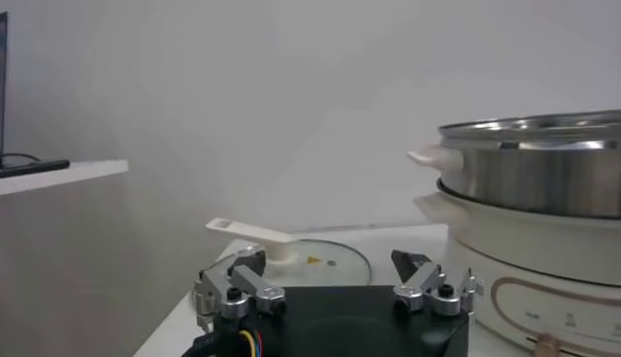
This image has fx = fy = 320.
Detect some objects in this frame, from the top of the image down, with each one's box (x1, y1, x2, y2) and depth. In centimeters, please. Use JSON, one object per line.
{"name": "white electric cooker", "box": [409, 111, 621, 357], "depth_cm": 27.4}
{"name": "glass pot lid", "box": [210, 240, 372, 287], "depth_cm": 54.1}

